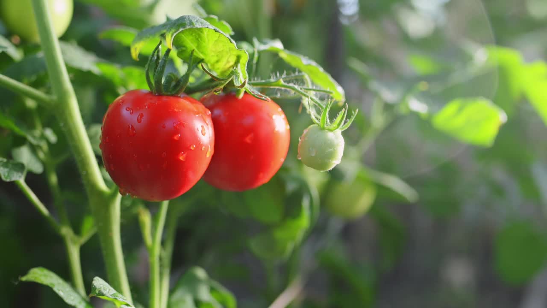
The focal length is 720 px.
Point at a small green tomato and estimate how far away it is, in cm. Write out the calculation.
Pixel: (320, 148)
Edge pixels: (299, 142), (343, 154)
Size in pixels = √((343 − 299)² + (154 − 142)²) = 46 px
Real size ≈ 2.4 cm
Depth = focal length × real size / size in pixels = 720 × 2.4 / 46 = 37.6 cm
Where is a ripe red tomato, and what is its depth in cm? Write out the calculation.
Pixel: (156, 143)
Edge pixels: (101, 143), (213, 144)
Size in pixels = √((213 − 101)² + (144 − 143)²) = 112 px
Real size ≈ 6.0 cm
Depth = focal length × real size / size in pixels = 720 × 6.0 / 112 = 38.6 cm
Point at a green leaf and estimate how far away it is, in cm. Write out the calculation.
Pixel: (200, 45)
Edge pixels: (146, 28), (246, 62)
Size in pixels = √((246 − 146)² + (62 − 28)²) = 106 px
Real size ≈ 5.6 cm
Depth = focal length × real size / size in pixels = 720 × 5.6 / 106 = 38.0 cm
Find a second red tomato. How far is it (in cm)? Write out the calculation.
Pixel: (246, 141)
Edge pixels: (240, 191), (249, 95)
Size in pixels = √((249 − 240)² + (191 − 95)²) = 96 px
Real size ≈ 5.6 cm
Depth = focal length × real size / size in pixels = 720 × 5.6 / 96 = 42.0 cm
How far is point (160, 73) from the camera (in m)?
0.384
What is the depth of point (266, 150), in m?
0.418
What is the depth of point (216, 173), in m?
0.424
